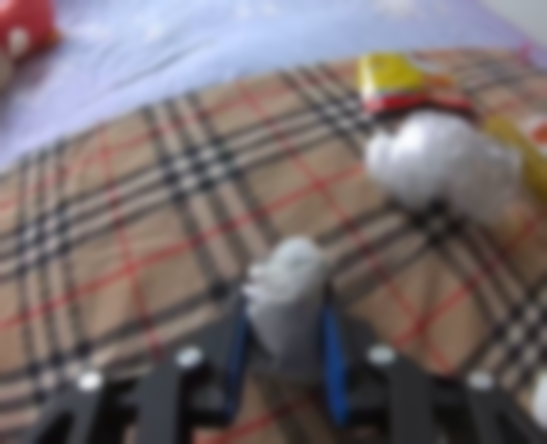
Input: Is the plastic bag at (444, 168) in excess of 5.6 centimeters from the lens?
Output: Yes.
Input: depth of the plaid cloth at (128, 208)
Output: About 16.2 centimeters.
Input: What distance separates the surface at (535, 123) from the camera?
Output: 17.8 centimeters.
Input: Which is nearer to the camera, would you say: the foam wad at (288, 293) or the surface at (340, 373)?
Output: It looks like the surface at (340, 373) is nearer.
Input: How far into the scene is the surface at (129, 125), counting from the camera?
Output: The camera is 19.7 centimeters from the surface at (129, 125).
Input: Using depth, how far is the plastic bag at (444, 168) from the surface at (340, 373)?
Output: Around 10.3 centimeters.
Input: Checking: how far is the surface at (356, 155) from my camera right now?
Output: Around 18.0 centimeters.
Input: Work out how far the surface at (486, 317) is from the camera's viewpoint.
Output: The camera is 12.6 centimeters from the surface at (486, 317).
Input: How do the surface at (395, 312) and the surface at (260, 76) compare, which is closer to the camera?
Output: The surface at (395, 312), I think.
